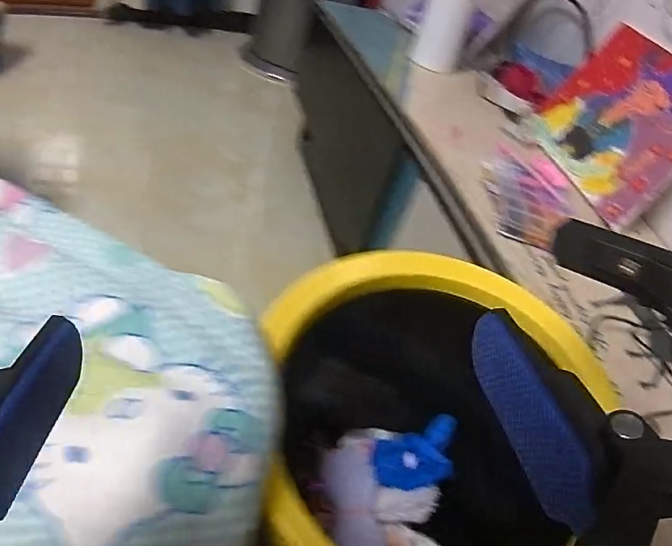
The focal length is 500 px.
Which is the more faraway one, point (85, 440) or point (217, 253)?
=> Point (217, 253) is further.
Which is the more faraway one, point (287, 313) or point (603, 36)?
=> Point (603, 36) is further.
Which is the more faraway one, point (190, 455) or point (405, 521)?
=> Point (405, 521) is further.
